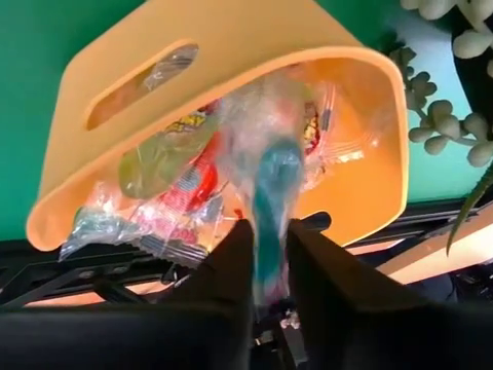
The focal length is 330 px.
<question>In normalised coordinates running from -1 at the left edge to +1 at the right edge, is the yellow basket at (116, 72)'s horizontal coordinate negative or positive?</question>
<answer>negative</answer>
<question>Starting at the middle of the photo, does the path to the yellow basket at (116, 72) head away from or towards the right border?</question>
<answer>away from</answer>
